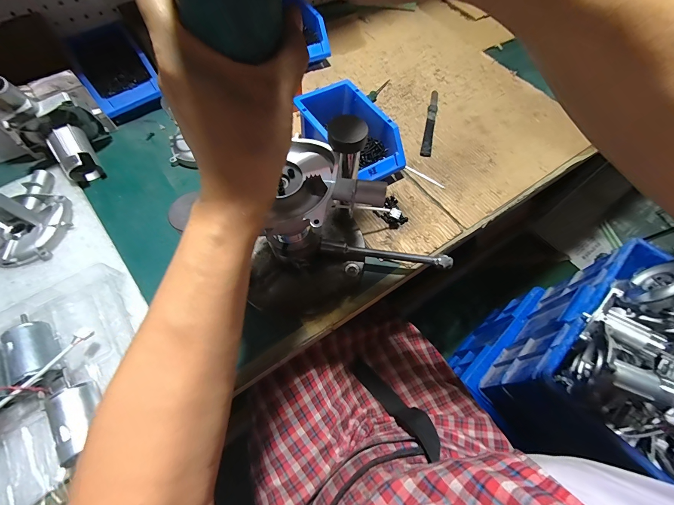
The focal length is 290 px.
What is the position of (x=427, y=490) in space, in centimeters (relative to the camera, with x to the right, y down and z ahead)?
(7.6, 20.1, 24.7)

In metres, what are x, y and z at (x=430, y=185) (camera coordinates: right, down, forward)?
(0.164, -0.117, 0.512)

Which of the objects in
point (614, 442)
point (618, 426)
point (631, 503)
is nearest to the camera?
point (631, 503)

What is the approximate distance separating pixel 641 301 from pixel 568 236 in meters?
0.844

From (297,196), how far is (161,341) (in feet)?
0.555

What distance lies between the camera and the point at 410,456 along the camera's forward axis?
14.25 inches

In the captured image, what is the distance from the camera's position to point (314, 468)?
0.400m

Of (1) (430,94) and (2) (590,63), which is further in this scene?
(1) (430,94)

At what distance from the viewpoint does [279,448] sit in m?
0.405

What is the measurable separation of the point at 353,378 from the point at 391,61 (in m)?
0.674

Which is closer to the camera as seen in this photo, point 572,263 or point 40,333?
point 40,333

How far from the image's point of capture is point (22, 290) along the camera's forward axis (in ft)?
1.320

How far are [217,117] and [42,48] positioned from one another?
0.683 metres

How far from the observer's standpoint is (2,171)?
1.648ft

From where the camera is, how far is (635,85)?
15.6 centimetres

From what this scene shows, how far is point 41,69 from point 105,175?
0.922 feet

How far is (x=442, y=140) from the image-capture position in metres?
0.558

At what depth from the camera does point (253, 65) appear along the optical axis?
0.164 meters

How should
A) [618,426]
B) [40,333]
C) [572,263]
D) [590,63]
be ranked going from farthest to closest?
[572,263], [618,426], [40,333], [590,63]

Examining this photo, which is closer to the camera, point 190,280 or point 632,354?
point 190,280

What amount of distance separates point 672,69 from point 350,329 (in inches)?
18.05

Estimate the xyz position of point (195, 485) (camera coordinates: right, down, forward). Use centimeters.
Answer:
(-8.6, 14.2, 17.8)

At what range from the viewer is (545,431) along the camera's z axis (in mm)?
592
